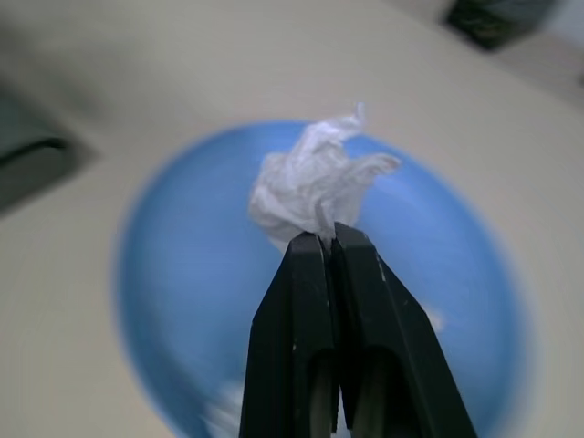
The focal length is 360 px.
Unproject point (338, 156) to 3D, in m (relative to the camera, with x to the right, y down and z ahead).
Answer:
(0.015, -0.018, 0.105)

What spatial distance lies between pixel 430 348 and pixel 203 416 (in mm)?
107

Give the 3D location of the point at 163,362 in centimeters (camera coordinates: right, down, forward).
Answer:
(-5.0, 5.7, 14.3)

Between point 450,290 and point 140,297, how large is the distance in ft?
0.530

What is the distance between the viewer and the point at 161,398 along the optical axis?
0.127m

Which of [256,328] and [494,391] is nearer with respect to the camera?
[256,328]

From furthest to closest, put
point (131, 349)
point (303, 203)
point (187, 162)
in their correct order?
point (187, 162), point (131, 349), point (303, 203)

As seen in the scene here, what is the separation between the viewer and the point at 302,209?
9.6 centimetres

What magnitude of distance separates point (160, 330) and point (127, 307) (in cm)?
1.7

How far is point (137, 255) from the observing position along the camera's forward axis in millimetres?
163

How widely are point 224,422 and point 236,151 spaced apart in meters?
0.143

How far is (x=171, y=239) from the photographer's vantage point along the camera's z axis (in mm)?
180

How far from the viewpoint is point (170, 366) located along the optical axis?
0.472 ft

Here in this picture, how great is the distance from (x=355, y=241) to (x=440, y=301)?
0.466 ft

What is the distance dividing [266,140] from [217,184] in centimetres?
4.3

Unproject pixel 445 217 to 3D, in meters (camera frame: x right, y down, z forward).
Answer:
(0.097, -0.001, 0.219)

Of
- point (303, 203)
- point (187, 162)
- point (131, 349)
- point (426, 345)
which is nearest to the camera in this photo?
point (426, 345)

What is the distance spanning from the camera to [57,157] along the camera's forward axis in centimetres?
19.1

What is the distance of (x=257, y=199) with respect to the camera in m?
0.106

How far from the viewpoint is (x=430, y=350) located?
60mm

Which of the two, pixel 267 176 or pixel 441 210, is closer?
pixel 267 176

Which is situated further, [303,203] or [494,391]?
[494,391]

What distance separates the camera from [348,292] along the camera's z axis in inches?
2.68
